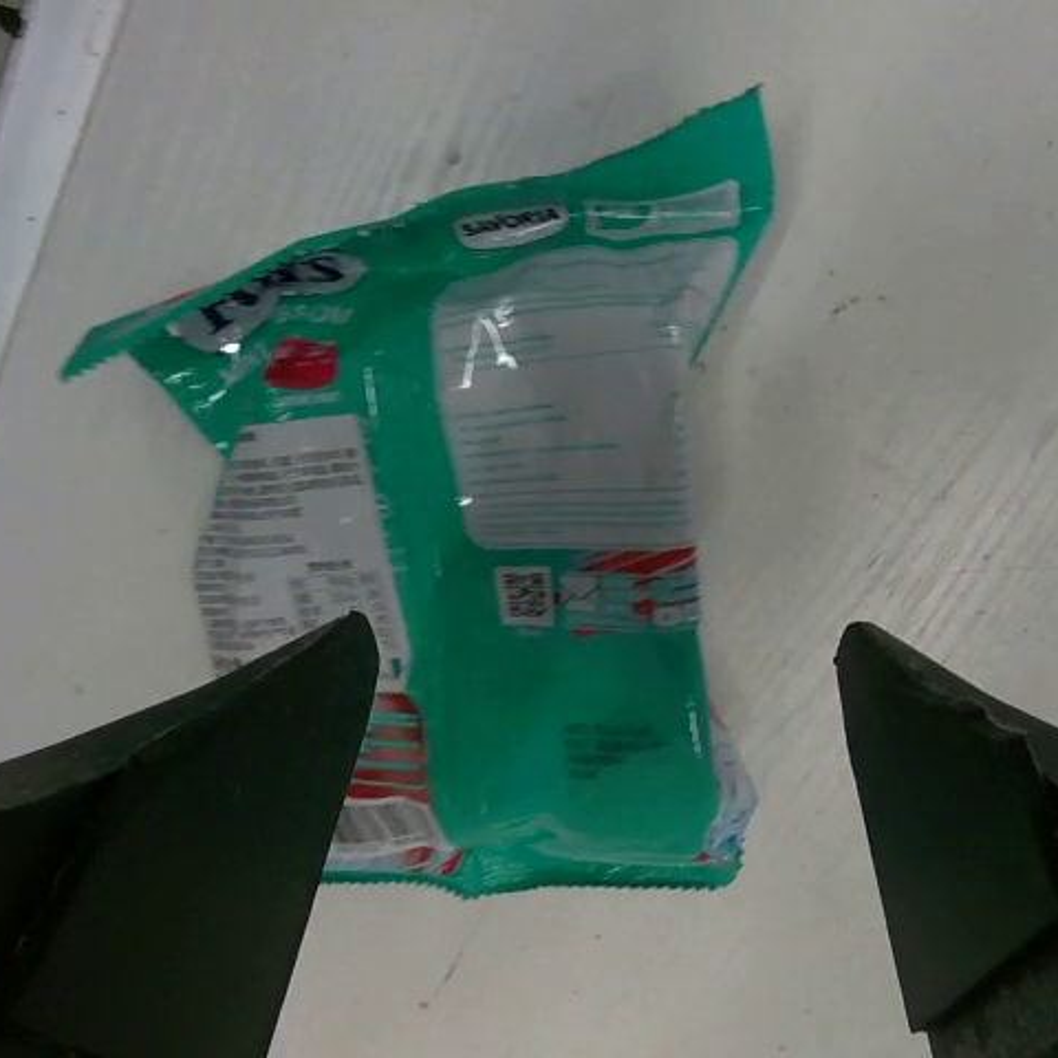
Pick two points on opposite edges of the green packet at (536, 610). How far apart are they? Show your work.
Real span ≈ 14.9 cm
Opposite edges: (404, 213), (627, 885)
Span in pixels = √((627 − 404)² + (885 − 213)²) = 708 px
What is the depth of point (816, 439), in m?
0.191
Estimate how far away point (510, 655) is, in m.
0.172
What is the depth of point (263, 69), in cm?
17.1
